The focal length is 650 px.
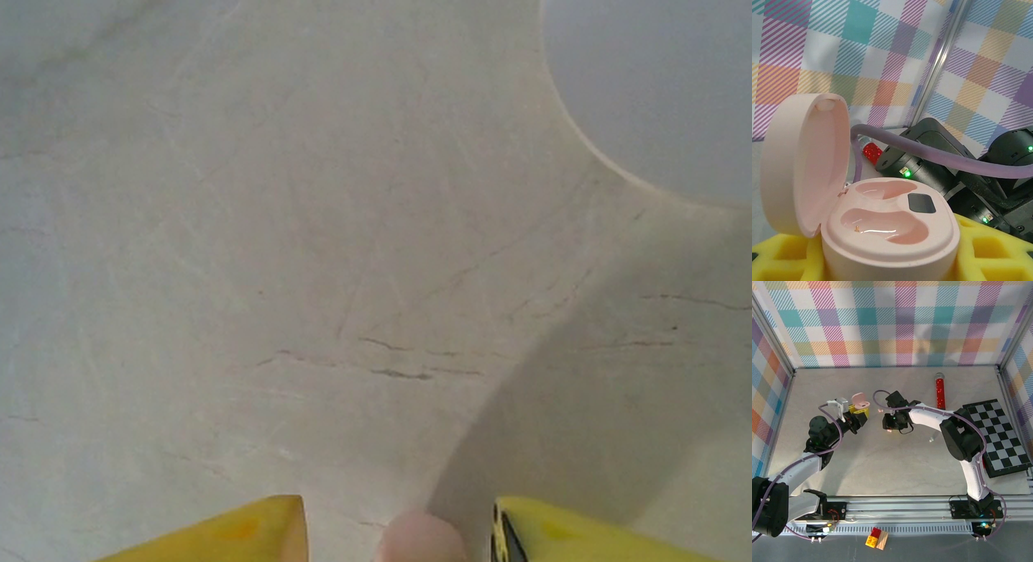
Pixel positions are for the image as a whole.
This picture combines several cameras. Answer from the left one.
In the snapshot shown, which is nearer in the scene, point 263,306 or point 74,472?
point 263,306

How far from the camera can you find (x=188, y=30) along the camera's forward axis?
11.2 cm

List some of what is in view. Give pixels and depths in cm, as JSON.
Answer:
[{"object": "white pebble-shaped case", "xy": [732, 39], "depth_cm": 5.9}]

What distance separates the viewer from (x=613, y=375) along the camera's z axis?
0.09 m

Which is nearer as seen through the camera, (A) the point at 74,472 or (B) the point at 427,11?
(B) the point at 427,11

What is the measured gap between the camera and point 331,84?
4.05 inches

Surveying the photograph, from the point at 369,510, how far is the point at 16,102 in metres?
0.11

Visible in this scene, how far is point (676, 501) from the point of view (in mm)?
90

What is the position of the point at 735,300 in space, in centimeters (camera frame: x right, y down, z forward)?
(4.7, 0.3, 8.4)

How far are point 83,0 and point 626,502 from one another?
0.13 m

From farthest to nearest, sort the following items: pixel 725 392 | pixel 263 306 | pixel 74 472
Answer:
pixel 74 472
pixel 263 306
pixel 725 392

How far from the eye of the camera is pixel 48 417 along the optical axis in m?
0.14

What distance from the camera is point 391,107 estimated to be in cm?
9.9

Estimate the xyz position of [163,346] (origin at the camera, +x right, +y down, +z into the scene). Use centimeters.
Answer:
(-4.0, 1.3, 12.3)

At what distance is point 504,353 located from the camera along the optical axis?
0.10 metres

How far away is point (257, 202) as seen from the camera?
0.11 meters

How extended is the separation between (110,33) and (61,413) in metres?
0.08

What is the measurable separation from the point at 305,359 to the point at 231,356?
0.050 feet
